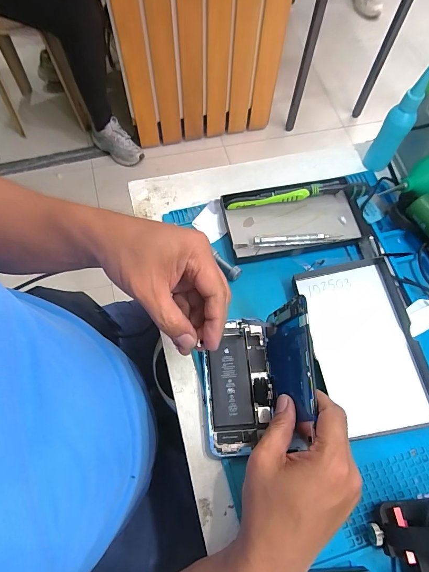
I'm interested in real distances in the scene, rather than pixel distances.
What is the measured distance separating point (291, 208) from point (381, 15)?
2.354 metres

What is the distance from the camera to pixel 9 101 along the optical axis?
4.997ft

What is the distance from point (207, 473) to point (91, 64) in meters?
1.725

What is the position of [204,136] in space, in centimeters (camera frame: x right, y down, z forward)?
(-4.8, -68.2, 166.9)

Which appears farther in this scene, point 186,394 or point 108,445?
point 186,394

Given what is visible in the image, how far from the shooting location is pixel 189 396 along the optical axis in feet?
1.073

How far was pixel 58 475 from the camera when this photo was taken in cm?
21.7

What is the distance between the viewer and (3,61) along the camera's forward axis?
70.81 inches

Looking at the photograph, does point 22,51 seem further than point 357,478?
Yes

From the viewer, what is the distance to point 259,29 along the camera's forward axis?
4.538 feet

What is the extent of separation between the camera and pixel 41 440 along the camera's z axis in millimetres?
217

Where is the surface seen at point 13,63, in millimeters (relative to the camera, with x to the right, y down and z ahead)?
(-997, -1065, 1808)

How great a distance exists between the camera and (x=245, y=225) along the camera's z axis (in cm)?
43.3

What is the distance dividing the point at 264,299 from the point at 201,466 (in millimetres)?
207

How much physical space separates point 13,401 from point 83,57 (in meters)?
1.663

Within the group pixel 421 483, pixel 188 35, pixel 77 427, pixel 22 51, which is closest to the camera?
pixel 77 427

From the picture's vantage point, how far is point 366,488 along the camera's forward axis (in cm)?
28.4

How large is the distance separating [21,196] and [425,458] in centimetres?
48.0

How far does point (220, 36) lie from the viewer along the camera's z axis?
138.8 centimetres

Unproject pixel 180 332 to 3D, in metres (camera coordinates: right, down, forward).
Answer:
(-0.029, 0.043, 0.271)

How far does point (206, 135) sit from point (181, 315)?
1.567 meters

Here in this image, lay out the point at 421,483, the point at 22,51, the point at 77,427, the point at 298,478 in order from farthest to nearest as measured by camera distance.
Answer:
the point at 22,51 > the point at 421,483 > the point at 77,427 > the point at 298,478

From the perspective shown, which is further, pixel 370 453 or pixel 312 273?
pixel 312 273
